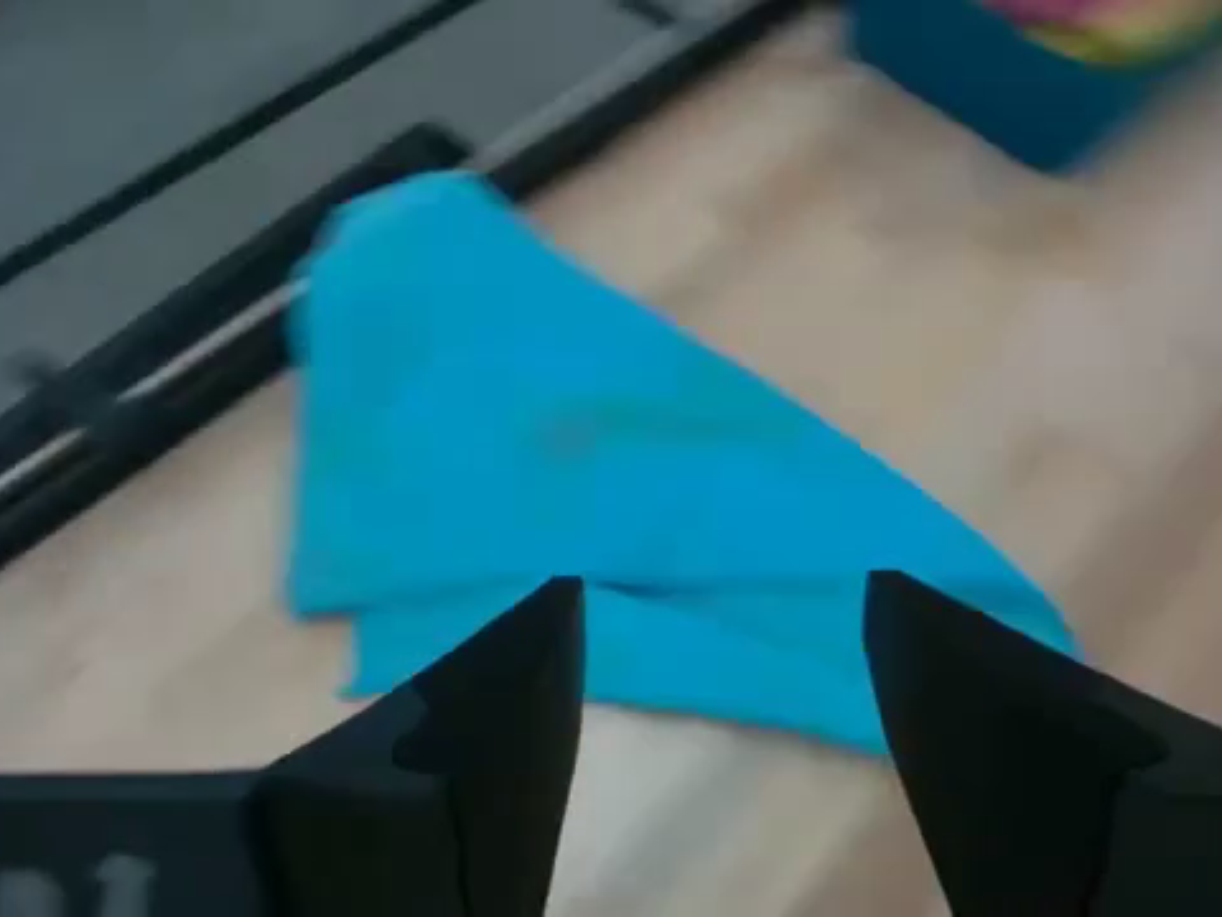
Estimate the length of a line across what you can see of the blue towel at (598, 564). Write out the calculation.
Actual size ≈ 30.6 cm
Endpoints: (295, 350), (863, 751)
Apparent size = √((863 - 295)² + (751 - 350)²) = 695 px
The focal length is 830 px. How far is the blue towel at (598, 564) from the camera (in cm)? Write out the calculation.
Depth = focal length × actual size / apparent size = 830 × 30.6 / 695 = 36.5 cm
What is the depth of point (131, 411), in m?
0.373
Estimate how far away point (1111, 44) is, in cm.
38.3
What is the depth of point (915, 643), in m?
0.089
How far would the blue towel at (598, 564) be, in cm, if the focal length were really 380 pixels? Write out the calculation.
Depth = focal length × actual size / apparent size = 380 × 30.6 / 695 = 16.7 cm
